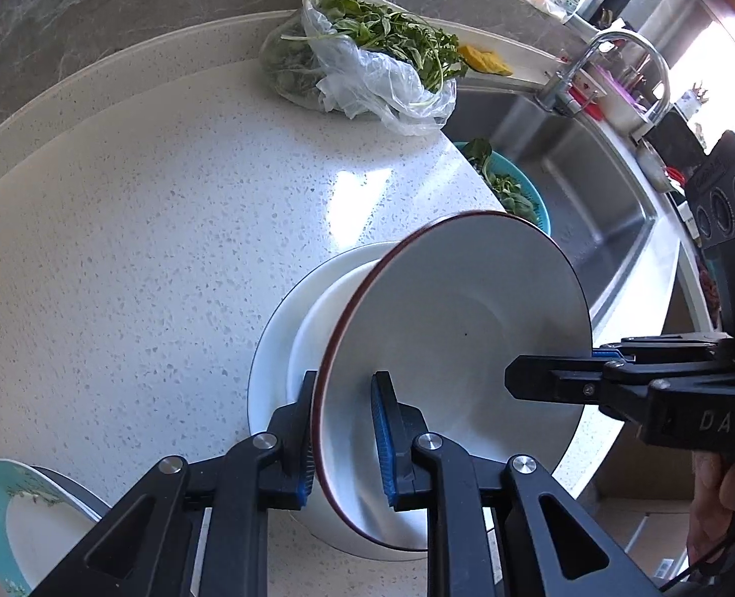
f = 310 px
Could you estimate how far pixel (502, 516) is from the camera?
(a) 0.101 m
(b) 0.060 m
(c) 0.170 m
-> (b) 0.060 m
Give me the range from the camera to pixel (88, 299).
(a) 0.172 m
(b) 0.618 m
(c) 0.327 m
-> (a) 0.172 m
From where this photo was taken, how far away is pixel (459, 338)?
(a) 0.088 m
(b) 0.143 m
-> (b) 0.143 m
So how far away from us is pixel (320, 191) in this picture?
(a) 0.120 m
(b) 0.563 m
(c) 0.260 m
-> (c) 0.260 m
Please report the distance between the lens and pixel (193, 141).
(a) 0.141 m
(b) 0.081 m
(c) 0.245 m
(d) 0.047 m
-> (c) 0.245 m
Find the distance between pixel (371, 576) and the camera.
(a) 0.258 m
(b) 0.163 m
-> (b) 0.163 m
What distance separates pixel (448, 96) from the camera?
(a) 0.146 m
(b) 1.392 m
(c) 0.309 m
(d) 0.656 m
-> (c) 0.309 m
